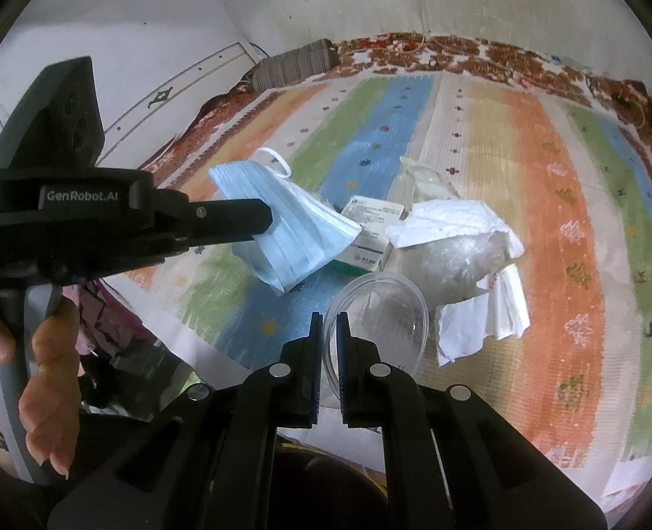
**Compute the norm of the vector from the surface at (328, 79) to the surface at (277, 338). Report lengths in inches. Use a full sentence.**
A straight line from the surface at (328, 79) to the surface at (277, 338) would be 34.7 in long.

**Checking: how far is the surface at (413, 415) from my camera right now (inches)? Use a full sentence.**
Measured from the camera, the surface at (413, 415) is 2.3 in away.

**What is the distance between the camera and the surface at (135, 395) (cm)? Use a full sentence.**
The surface at (135, 395) lies at roughly 70.4 cm from the camera.

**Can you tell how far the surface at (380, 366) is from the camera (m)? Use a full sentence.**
Measured from the camera, the surface at (380, 366) is 0.082 m away.

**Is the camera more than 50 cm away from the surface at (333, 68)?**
Yep

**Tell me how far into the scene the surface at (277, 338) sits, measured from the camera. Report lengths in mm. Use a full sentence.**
The camera sees the surface at (277, 338) at a depth of 270 mm.

